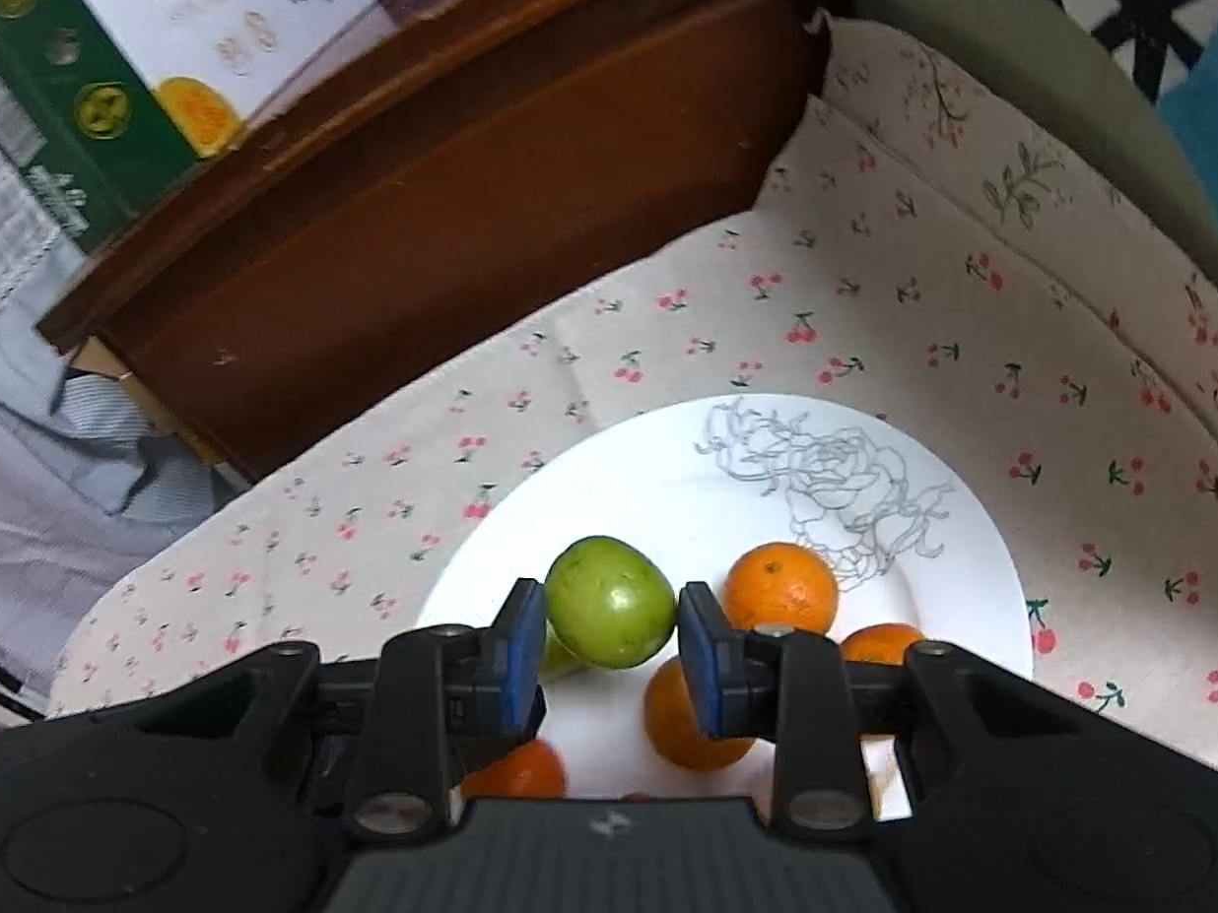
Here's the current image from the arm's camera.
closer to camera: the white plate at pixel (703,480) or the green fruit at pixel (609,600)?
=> Pretty sure it's the green fruit.
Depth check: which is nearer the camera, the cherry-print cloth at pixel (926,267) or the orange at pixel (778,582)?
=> Should be the orange.
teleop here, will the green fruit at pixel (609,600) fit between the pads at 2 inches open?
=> yep
